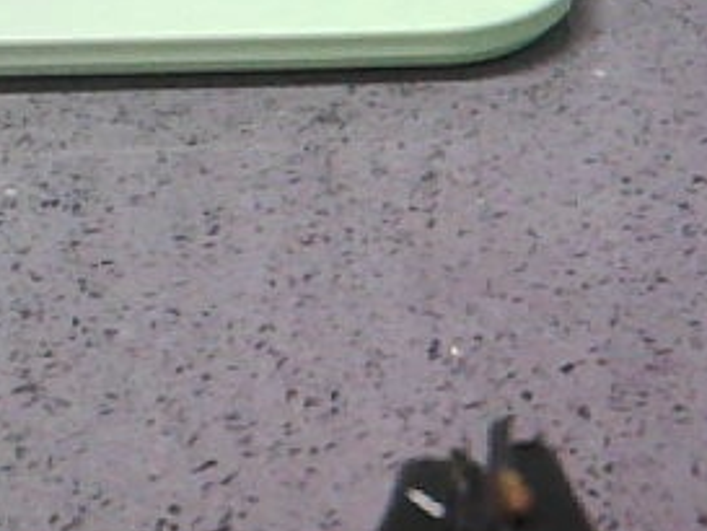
### Camera-to-spot at pixel (x=68, y=343) range?
About 9.2 inches.

### How far is the spot at pixel (x=534, y=14) located from the spot at pixel (x=661, y=426)?
Around 5.1 inches.

### Has the spot at pixel (x=661, y=426) got more than 10 inches of space between it and the camera? True or false?
False

### How far away does the spot at pixel (x=133, y=9) sit from the point where this was shot?
Its depth is about 13.5 inches.

